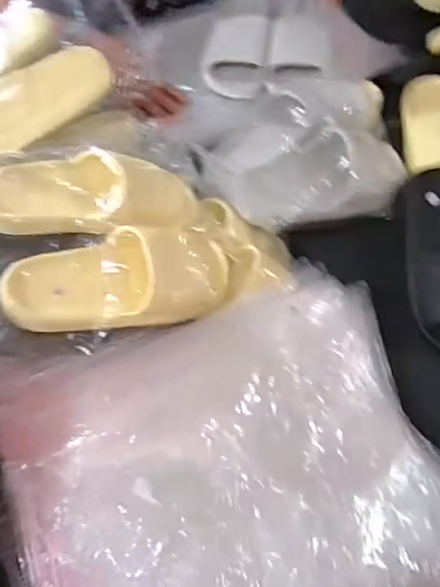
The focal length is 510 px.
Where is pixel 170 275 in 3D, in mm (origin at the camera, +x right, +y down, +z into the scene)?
(-52, -17, 537)

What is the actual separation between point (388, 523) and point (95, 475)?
0.970 ft

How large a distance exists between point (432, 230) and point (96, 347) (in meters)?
0.482

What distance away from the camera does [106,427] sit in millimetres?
527

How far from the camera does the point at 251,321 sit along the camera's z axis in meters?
0.553

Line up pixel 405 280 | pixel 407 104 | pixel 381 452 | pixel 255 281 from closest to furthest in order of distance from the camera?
pixel 381 452 → pixel 255 281 → pixel 405 280 → pixel 407 104

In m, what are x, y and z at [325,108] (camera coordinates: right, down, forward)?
(0.142, -0.247, 0.719)

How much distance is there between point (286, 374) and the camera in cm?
55.2

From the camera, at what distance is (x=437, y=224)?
0.716m

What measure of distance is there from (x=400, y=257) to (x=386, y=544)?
38.0cm

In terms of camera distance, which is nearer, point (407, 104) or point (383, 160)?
point (383, 160)

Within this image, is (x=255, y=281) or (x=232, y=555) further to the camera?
(x=255, y=281)

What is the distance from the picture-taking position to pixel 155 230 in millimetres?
546

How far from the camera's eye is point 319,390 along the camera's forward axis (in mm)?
549

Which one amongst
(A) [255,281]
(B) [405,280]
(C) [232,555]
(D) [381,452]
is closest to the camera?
(C) [232,555]

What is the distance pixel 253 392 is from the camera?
54.6cm

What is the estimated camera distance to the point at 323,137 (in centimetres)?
69.4

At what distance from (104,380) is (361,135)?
478 mm

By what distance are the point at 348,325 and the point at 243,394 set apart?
0.445ft

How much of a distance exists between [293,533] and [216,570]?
84 mm

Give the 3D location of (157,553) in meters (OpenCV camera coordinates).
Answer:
(-0.060, 0.249, 0.474)

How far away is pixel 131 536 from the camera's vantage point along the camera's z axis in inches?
18.99
